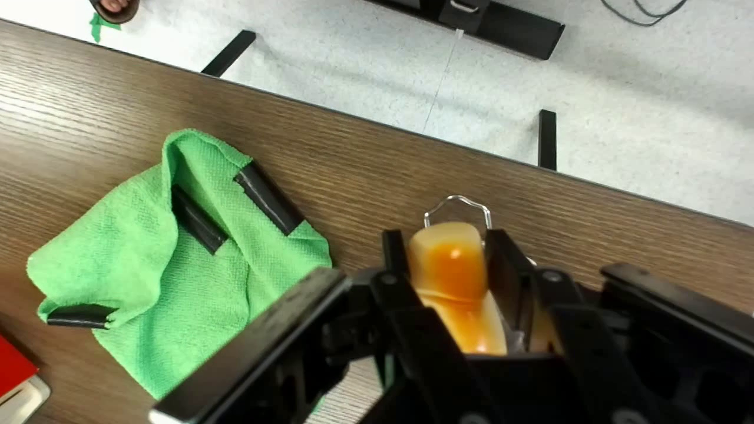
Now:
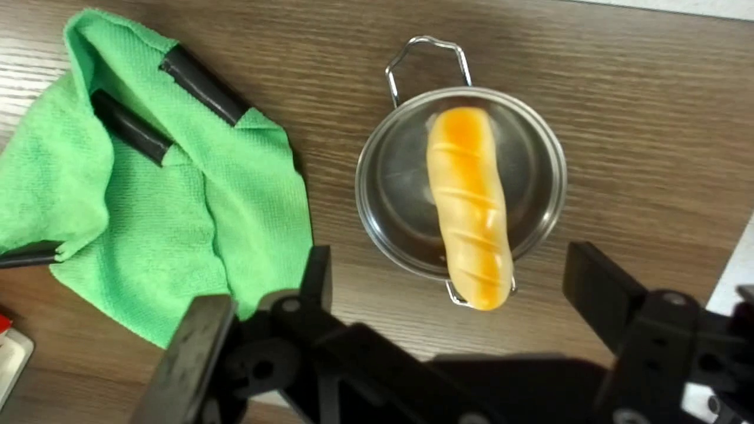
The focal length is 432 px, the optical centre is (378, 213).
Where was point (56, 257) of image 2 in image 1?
[106, 324]
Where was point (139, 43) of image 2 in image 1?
[221, 158]
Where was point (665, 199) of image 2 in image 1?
hidden
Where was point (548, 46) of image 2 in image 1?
[557, 212]
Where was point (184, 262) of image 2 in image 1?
[216, 340]
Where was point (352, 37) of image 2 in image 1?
[398, 178]
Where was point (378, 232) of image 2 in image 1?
hidden
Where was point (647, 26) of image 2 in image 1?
[639, 210]
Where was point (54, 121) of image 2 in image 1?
[132, 206]
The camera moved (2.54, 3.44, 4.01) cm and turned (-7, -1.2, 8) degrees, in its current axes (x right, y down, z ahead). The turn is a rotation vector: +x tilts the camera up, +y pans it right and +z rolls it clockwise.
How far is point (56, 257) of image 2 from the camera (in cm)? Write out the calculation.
In image 1: (106, 324)
Lens distortion: small
Without the rotation = (106, 324) rotated by (7, 1.2, -8) degrees = (140, 303)
Parallax in x = 140 - 56 = 84 px
Pixels from centre = 140 - 378 = -238 px
Depth = (focal length * move right - pixels from centre * move ahead) / parallax = (432 * 2.54 - (-238) * 4.01) / 84 = (1097.28 - (-954.38)) / 84 = 2051.66 / 84 = 24.4 cm
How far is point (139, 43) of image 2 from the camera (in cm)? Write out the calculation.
In image 1: (221, 158)
Lens distortion: small
Without the rotation = (221, 158) rotated by (7, 1.2, -8) degrees = (218, 126)
Parallax in y = 126 - 43 = 83 px
Pixels from centre = 126 - 213 = -87 px
Depth = (focal length * move down - pixels from centre * move ahead) / parallax = (432 * 3.44 - (-87) * 4.01) / 83 = (1486.08 - (-348.87)) / 83 = 1834.95 / 83 = 22.1 cm
